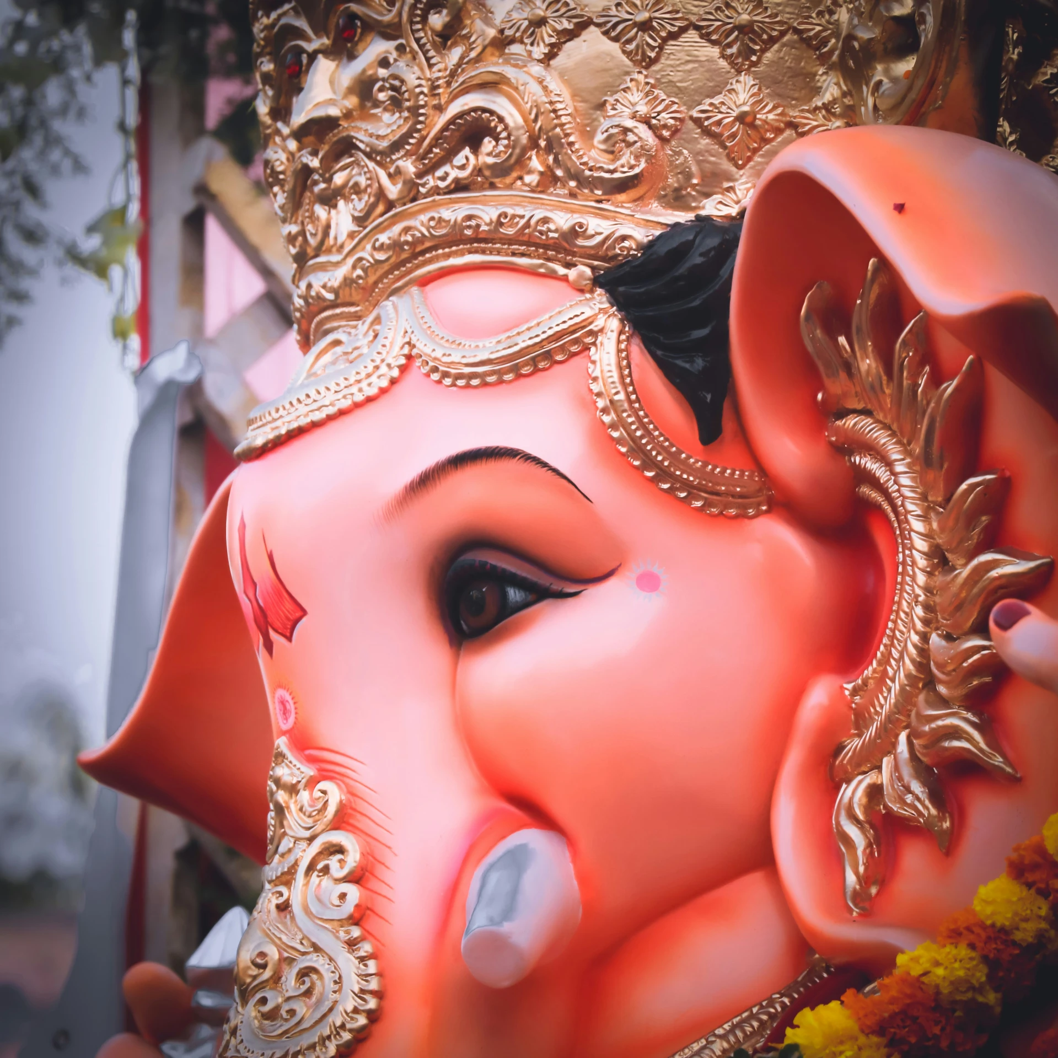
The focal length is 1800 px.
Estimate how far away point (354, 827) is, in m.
1.273
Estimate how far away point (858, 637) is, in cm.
122.0
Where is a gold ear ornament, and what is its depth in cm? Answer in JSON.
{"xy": [933, 572], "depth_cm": 112.8}
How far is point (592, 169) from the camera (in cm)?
130.2
